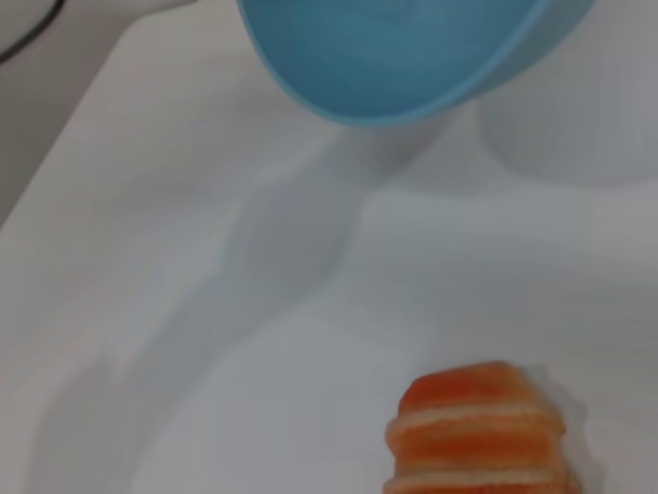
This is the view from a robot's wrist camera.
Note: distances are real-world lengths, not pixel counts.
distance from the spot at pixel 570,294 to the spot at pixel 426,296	6.3 centimetres
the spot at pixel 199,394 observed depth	33.7 centimetres
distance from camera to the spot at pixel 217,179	43.5 centimetres
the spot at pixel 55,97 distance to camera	97.8 centimetres
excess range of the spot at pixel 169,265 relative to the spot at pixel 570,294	17.8 centimetres
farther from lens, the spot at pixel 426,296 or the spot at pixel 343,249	the spot at pixel 343,249
